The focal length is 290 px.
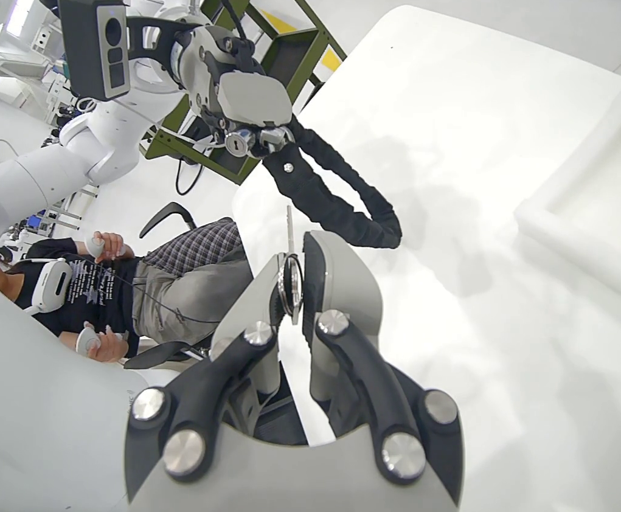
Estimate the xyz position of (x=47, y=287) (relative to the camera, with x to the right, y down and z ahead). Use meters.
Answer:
(-0.755, 0.092, 0.790)

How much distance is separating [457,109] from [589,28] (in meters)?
0.977

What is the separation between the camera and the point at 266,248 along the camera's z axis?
0.633m

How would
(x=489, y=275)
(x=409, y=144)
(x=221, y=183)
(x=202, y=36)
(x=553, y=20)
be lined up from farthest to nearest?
(x=221, y=183), (x=553, y=20), (x=409, y=144), (x=489, y=275), (x=202, y=36)

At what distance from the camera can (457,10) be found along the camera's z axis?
1204 millimetres

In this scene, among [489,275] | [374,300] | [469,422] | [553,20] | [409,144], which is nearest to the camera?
[374,300]

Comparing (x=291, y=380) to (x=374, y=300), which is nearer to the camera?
(x=374, y=300)

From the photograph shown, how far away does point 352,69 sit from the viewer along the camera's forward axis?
0.614m

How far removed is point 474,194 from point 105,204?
195.94 inches

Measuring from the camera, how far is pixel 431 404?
2.85 inches

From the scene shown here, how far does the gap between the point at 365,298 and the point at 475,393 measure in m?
0.306

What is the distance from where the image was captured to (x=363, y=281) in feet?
0.330

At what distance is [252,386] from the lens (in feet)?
0.270

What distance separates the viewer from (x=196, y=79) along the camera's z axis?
26.3cm

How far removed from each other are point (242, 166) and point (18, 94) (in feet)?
18.218

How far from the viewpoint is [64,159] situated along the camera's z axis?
1.416 feet

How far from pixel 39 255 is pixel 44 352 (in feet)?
2.619

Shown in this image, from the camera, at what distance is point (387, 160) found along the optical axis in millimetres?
491

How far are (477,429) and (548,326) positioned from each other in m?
0.133

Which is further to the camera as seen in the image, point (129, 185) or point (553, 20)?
point (129, 185)

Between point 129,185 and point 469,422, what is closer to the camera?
point 469,422

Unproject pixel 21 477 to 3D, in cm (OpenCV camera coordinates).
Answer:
(-31.9, 24.6, 28.4)

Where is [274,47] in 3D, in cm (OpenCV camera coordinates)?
(-16.4, -91.2, 122.7)
